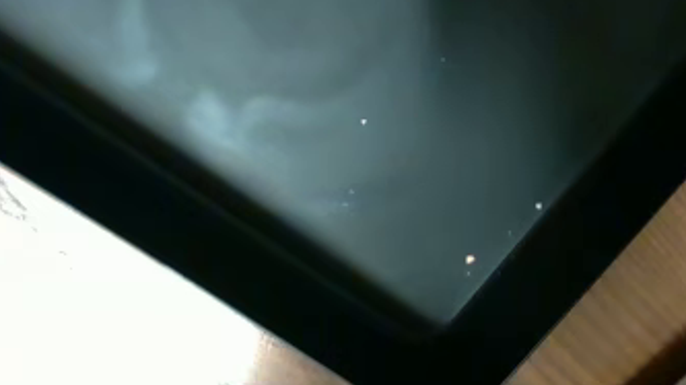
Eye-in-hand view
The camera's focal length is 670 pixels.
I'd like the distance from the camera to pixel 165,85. 22.7 centimetres
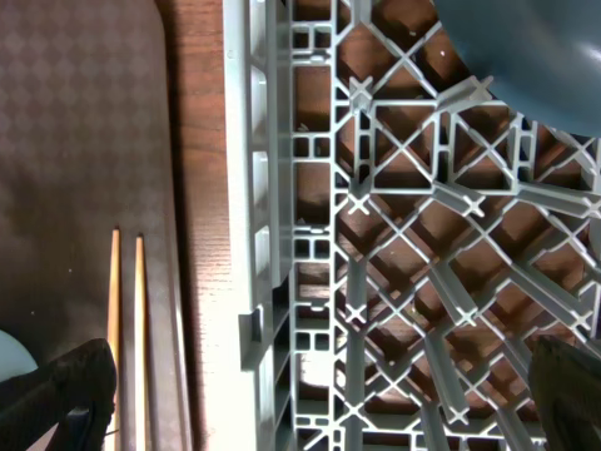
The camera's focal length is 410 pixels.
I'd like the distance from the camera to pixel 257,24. 19.8 centimetres
